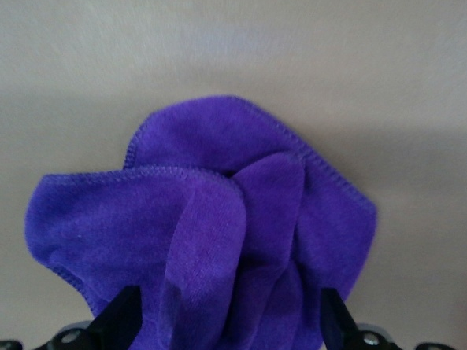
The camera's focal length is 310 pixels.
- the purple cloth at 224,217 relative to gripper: left: 4 mm; up: 44 mm; back: 9 mm
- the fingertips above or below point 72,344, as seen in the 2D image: above
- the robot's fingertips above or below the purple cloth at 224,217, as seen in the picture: below
